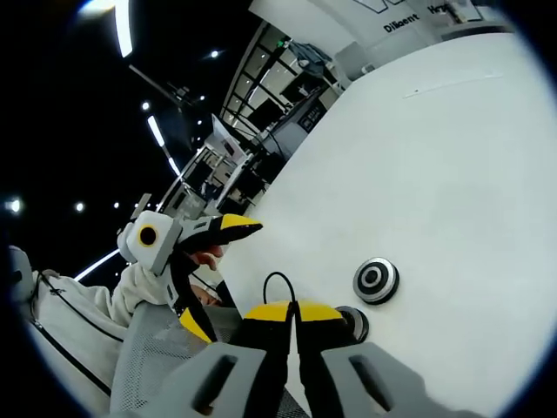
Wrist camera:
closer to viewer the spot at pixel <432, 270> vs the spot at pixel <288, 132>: the spot at pixel <432, 270>
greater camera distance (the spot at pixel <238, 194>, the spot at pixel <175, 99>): the spot at pixel <238, 194>
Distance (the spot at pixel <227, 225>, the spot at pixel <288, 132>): 217.4cm
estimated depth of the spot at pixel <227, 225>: 19.1cm
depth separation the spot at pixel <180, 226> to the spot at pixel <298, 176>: 27.5cm
